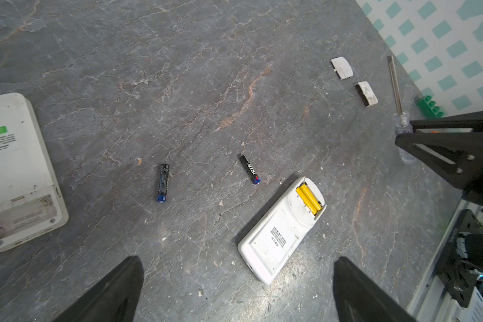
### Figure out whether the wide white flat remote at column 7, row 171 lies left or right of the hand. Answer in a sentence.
Compared with the jaws, the wide white flat remote at column 7, row 171 is off to the left.

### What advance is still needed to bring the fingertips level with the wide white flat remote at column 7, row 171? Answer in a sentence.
The axial distance from the jaws to the wide white flat remote at column 7, row 171 is 102 millimetres.

